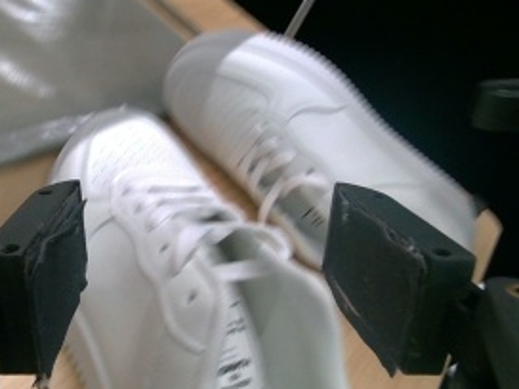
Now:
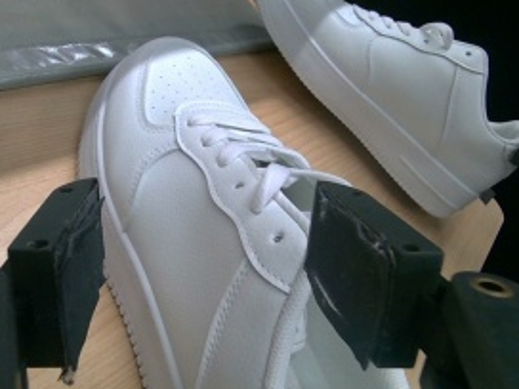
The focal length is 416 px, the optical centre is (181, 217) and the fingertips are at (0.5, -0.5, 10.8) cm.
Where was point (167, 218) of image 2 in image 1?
[105, 286]
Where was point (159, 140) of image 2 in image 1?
[97, 211]
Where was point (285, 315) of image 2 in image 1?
[201, 375]
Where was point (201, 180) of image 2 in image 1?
[130, 247]
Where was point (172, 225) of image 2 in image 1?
[109, 293]
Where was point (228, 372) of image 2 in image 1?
out of view
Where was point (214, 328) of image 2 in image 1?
out of view
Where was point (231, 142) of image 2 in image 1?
[160, 205]
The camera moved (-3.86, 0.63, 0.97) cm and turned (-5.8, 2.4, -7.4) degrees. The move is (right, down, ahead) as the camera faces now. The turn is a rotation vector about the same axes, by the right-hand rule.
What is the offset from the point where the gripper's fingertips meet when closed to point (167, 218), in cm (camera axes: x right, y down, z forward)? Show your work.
Match in image 1: (105, 286)
Lens distortion: small
Corrected for the turn = (105, 286) rotated by (5.8, -2.4, 7.4) degrees = (82, 232)
Parallax in x = 82 - 167 = -85 px
Pixels from centre = 82 - 181 = -99 px
Depth = (focal length * move right - pixels from centre * move ahead) / parallax = (416 * (-3.86) - (-99) * 0.97) / (-85) = (-1605.76 - (-96.03)) / (-85) = -1509.73 / (-85) = 17.8 cm
Right of the camera = (x - centre x) * depth / focal length = (167 - 181) * 17.8 / 416 = -0.6 cm
Down from the camera = (y - centre y) * depth / focal length = (218 - 217) * 17.8 / 416 = 0.0 cm
Offset = (right, down, depth) - fingertips = (-0.6, 0.0, 17.8) - (0.5, -0.5, 10.8) = (-1.1, 0.5, 7.0) cm
Between the fingers? no
